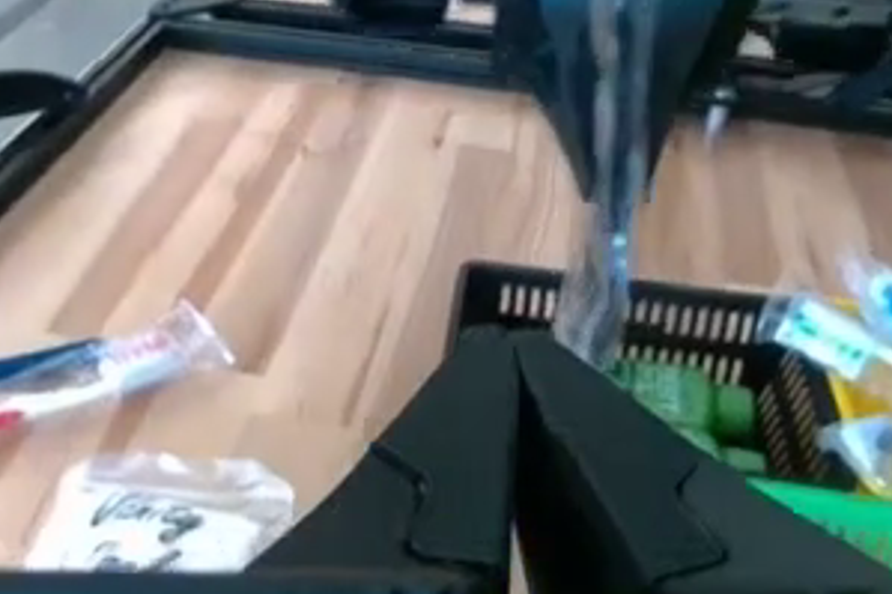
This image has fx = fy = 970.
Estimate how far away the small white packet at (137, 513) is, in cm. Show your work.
Real size ≈ 9.3 cm
Opposite edges: (49, 513), (290, 513)
Size in pixels = 290 - 49 = 241 px
Depth = focal length * real size / size in pixels = 970 * 9.3 / 241 = 37.4 cm
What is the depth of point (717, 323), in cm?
44.2
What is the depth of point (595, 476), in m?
0.07
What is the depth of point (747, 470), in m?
0.39
